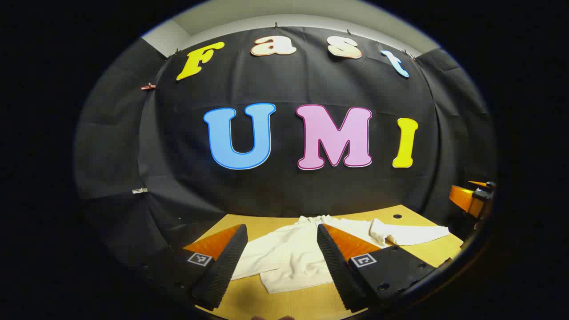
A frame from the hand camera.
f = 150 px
how far away is the spot at x=196, y=206 from the spot at x=270, y=210
Give it in millimeters.
457 mm

how far away is the spot at x=368, y=248 from the spot at x=390, y=151
Give it in millimeters.
686 mm

how far away is the spot at x=226, y=260 from the spot at x=351, y=162
Give it in millimeters.
628 mm

Pick the farther one: the spot at x=368, y=248 or the spot at x=270, y=210.
The spot at x=270, y=210

Does the camera see the spot at x=226, y=260 from a shorter distance than the spot at x=351, y=162?
Yep

Give me the depth of the spot at x=196, y=206. Give it in millimeters.
706 mm

From this vantage point, how far off is the spot at x=390, y=151? Give it in millimeters.
564 mm

